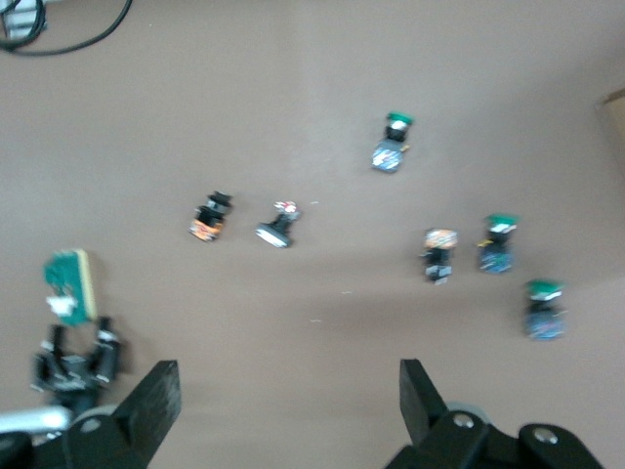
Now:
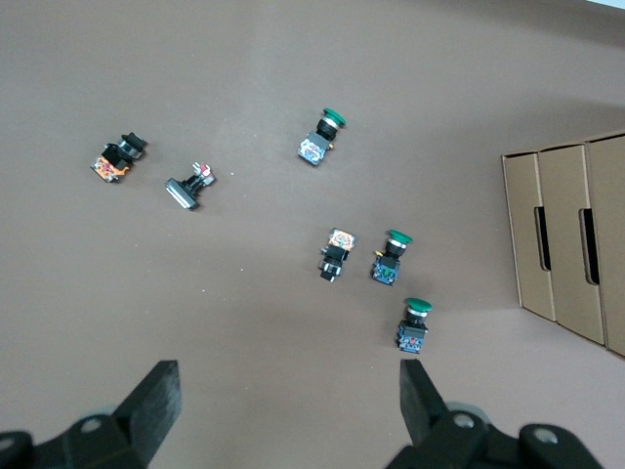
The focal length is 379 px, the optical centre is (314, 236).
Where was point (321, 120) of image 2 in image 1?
[387, 126]
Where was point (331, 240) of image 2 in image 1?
[427, 243]
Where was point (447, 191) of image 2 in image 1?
[543, 157]
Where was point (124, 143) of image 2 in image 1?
[211, 202]
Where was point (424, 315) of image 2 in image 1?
[550, 297]
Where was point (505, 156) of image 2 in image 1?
[600, 104]
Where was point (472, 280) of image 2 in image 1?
[599, 246]
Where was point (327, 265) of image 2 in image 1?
[430, 269]
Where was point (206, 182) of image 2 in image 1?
[292, 217]
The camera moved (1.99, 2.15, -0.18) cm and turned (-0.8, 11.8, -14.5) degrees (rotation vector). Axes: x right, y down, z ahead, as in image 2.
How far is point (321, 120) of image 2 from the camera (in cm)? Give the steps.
In image 1: (387, 126)
Lens distortion: small
Without the rotation = (387, 126) rotated by (0.8, -11.8, 14.5) degrees = (334, 135)
Parallax in y = 135 - 120 = 15 px
Pixels from centre = 135 - 236 = -101 px
Depth = (focal length * move down - pixels from centre * move ahead) / parallax = (379 * 2.15 - (-101) * (-0.18)) / 15 = (814.85 - 18.18) / 15 = 796.67 / 15 = 53.1 cm
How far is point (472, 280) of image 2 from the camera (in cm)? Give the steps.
In image 1: (599, 246)
Lens distortion: small
Without the rotation = (599, 246) rotated by (0.8, -11.8, 14.5) degrees = (483, 294)
Parallax in y = 294 - 280 = 14 px
Pixels from centre = 294 - 236 = 58 px
Depth = (focal length * move down - pixels from centre * move ahead) / parallax = (379 * 2.15 - 58 * (-0.18)) / 14 = (814.85 - (-10.44)) / 14 = 825.29 / 14 = 58.9 cm
